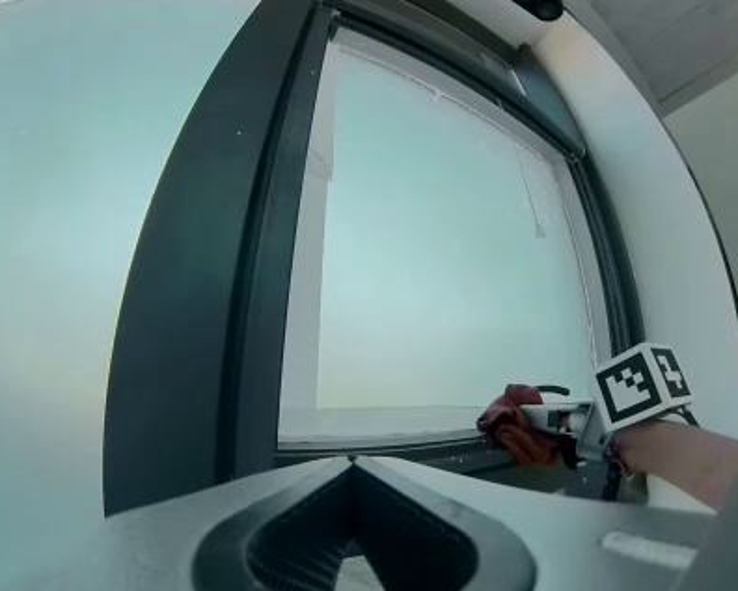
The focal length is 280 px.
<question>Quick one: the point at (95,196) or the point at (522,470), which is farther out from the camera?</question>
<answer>The point at (522,470)</answer>
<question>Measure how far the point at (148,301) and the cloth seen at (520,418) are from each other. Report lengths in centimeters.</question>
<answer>40.5 centimeters</answer>
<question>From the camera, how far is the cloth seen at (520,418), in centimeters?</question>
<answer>31.6 centimeters</answer>
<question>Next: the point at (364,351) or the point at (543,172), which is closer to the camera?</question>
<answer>The point at (364,351)</answer>
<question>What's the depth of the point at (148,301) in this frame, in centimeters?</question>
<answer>15.7 centimeters</answer>
